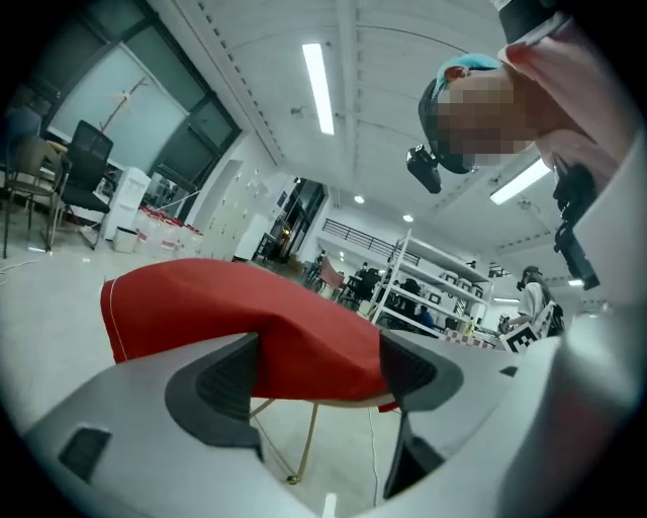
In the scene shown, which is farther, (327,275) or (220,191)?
(327,275)

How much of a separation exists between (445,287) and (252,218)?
4.067 meters

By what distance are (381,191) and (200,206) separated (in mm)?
3616

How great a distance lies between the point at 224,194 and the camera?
2.164m

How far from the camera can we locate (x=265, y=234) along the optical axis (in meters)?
3.976

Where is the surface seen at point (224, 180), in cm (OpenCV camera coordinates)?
(-164.3, -132.3, 219.8)

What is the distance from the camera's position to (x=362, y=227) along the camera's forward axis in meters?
6.621

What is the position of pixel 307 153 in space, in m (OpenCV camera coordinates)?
(-0.285, -2.320, 2.991)

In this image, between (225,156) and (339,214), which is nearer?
(225,156)

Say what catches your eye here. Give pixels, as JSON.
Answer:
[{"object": "tablecloth", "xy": [254, 313]}, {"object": "desk", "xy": [307, 441]}]

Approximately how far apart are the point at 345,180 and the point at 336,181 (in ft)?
0.687

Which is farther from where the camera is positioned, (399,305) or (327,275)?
(327,275)

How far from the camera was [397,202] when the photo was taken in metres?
3.008

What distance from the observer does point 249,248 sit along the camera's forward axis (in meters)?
3.274

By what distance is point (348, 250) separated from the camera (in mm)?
6399

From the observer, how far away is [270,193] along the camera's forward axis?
12.640ft

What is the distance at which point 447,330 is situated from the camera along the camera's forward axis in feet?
4.569

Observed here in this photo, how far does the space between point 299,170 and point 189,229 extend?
109.46 inches
